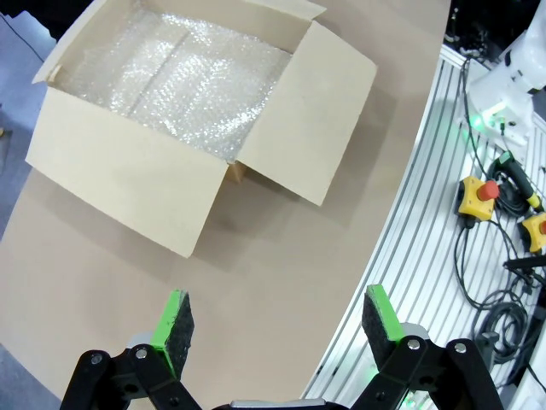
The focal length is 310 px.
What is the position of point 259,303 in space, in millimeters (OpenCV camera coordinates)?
(-28, 119, 430)

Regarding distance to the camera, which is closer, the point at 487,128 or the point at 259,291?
the point at 259,291

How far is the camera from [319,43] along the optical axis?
0.39m

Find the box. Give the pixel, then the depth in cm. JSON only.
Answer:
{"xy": [119, 179], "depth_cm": 36.6}

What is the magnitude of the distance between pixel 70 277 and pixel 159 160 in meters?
0.26

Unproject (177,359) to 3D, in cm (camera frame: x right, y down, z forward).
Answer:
(-4.5, 6.2, 12.3)

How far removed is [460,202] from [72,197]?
81.1cm

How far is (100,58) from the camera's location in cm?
43.8

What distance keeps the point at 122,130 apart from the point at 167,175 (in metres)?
0.09

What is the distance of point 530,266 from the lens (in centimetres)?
50.9

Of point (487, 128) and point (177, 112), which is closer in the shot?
point (177, 112)

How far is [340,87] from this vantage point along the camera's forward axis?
1.316ft

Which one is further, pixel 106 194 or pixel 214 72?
pixel 214 72

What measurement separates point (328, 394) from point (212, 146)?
0.53 m

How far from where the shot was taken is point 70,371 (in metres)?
0.39

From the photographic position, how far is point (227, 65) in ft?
1.56

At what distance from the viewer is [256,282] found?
1.429ft

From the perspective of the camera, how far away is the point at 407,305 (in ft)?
1.99
